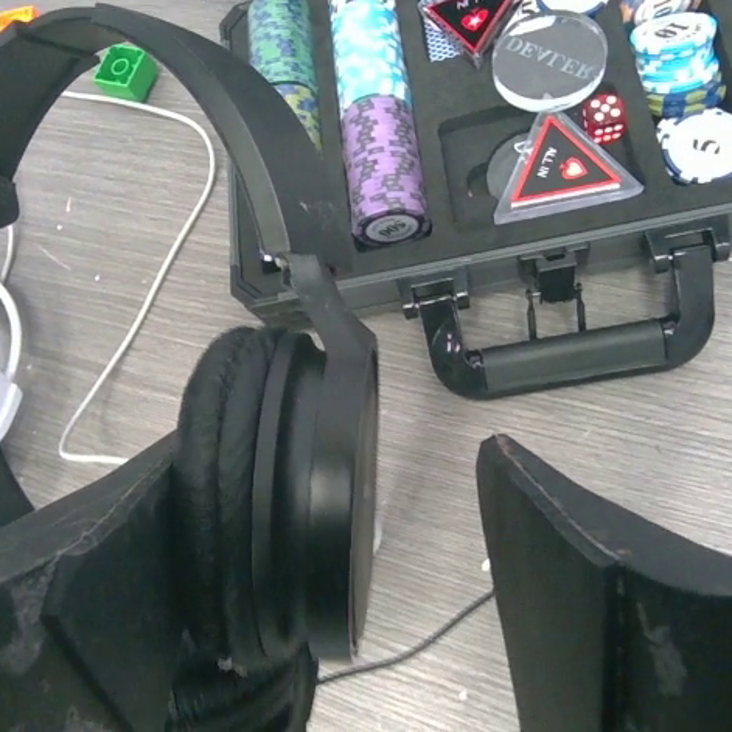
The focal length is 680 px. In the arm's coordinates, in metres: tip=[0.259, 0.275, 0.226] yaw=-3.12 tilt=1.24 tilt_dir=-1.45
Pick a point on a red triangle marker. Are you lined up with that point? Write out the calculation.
Red triangle marker: at (558, 165)
Where the gripper would land if it went straight down: (340, 448)
Offset right in the picture ≈ 0.068 m
Offset up in the picture ≈ 0.175 m
Picture right, in the arm's axes = (cos(yaw), sin(yaw)) = (cos(-3.12), sin(-3.12)) = (-1.000, -0.022)
Picture up, in the arm's axes = (-sin(yaw), cos(yaw)) = (0.022, -1.000)
Move = offset right * picture right + offset up * picture up = 0.068 * (-1.000, -0.022) + 0.175 * (0.022, -1.000) = (-0.064, -0.176) m
Target = tip + move = (0.259, 0.275) + (-0.064, -0.176) = (0.195, 0.099) m
Distance to move = sqrt((-0.064)^2 + (-0.176)^2) = 0.187 m
Lined up (within 0.02 m)? 0.187 >= 0.02, so no
